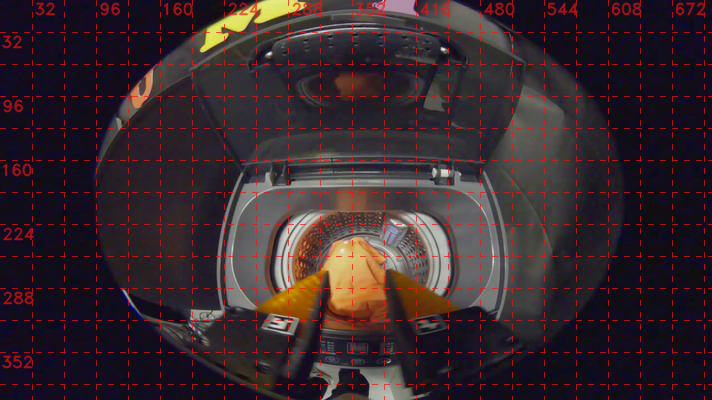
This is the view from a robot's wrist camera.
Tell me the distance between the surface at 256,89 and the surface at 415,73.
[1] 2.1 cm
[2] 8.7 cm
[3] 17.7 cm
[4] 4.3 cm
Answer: 3
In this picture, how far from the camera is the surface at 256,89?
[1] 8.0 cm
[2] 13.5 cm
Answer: 2
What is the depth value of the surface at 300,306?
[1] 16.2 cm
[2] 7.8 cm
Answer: 2
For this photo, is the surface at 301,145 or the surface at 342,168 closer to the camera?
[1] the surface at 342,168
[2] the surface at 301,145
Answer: 2
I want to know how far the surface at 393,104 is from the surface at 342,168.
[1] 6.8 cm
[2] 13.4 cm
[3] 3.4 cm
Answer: 2
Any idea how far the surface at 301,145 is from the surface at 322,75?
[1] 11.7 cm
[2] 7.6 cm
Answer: 1
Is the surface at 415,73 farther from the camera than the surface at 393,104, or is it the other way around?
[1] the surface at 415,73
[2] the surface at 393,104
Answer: 2
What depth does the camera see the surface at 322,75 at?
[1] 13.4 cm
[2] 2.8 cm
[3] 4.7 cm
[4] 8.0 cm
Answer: 1
